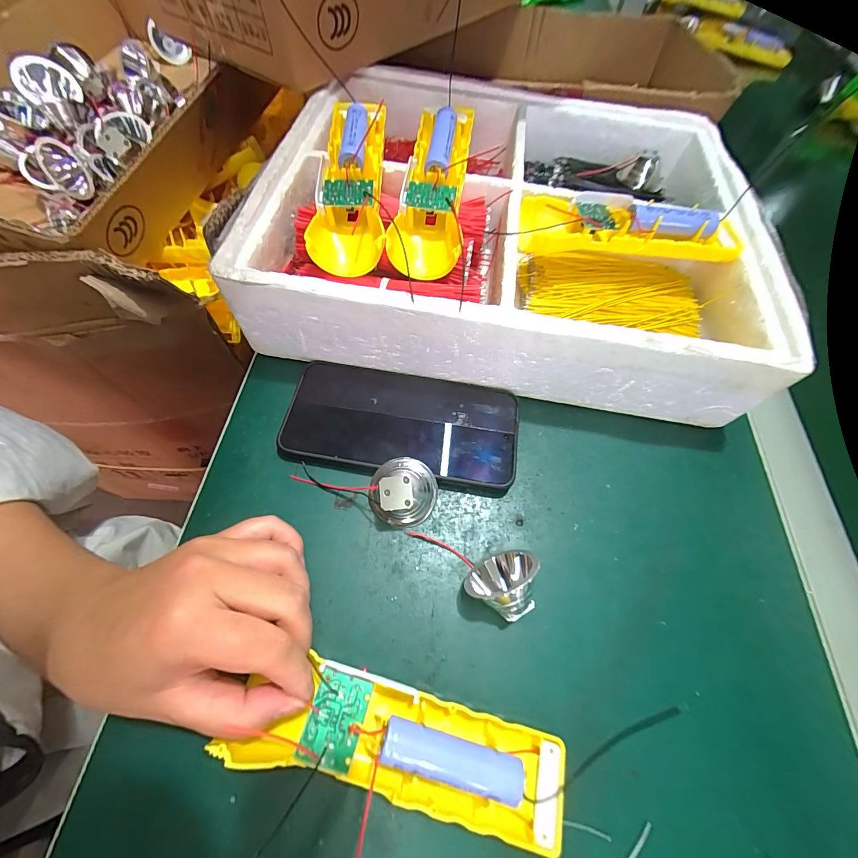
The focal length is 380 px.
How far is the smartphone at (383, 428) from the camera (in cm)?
28.0
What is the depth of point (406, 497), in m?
0.231
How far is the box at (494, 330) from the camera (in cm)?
33.4
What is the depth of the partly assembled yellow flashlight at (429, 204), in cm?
29.0
